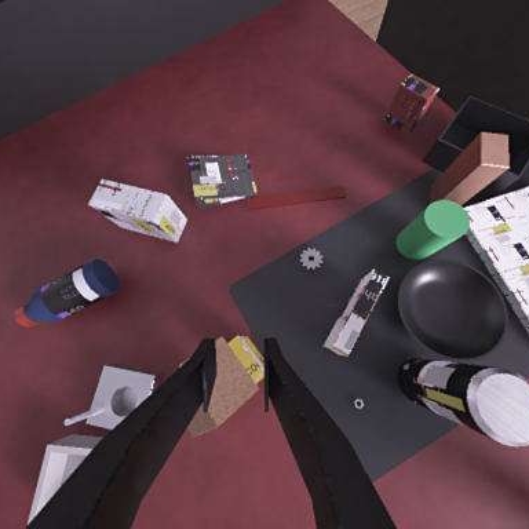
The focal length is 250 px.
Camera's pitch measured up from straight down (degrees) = 18
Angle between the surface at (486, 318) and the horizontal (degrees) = 42
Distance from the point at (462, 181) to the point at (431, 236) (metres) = 0.085
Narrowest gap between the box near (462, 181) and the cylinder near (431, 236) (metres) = 0.036
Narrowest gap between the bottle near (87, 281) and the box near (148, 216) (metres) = 0.063
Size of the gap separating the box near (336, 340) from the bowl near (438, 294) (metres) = 0.028
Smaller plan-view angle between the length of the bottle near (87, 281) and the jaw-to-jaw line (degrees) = 27
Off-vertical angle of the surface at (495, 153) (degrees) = 90
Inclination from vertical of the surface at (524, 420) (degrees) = 90
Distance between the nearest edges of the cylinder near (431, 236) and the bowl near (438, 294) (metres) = 0.010
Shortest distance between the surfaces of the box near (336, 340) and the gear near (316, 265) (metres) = 0.056
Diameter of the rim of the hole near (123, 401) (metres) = 0.034
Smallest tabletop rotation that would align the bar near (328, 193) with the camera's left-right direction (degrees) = 6
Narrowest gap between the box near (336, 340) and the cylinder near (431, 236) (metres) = 0.072
